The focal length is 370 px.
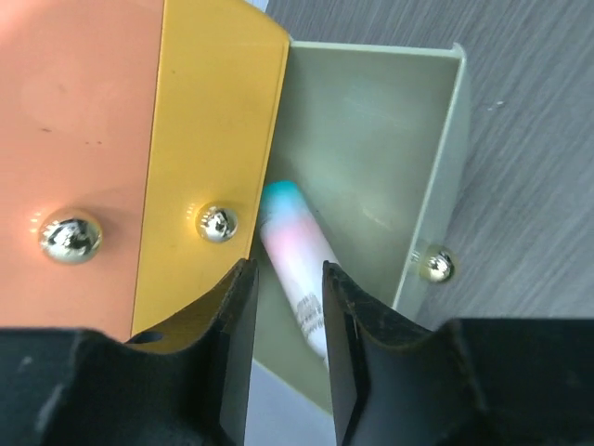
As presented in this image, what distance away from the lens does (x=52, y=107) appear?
0.470 ft

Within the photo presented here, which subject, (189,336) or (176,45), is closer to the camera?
(189,336)

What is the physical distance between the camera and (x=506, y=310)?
241 mm

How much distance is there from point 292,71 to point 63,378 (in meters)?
0.231

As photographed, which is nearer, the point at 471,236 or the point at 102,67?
the point at 102,67

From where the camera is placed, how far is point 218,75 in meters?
0.180

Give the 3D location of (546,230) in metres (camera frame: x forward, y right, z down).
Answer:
(0.223, 0.153, 0.004)

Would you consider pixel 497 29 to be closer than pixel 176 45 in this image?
No

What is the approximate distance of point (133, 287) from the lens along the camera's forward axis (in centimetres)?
18.7

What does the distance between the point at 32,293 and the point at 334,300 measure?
13.8cm

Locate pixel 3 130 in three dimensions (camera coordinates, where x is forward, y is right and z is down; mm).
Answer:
(135, -111, -35)

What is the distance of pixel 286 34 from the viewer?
0.205 metres

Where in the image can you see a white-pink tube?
(292,246)

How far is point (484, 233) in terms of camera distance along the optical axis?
244 mm

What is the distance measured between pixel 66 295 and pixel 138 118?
0.088 m

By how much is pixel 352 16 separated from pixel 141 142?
0.208 m

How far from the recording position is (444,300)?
265 millimetres

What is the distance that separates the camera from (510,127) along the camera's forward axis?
229mm
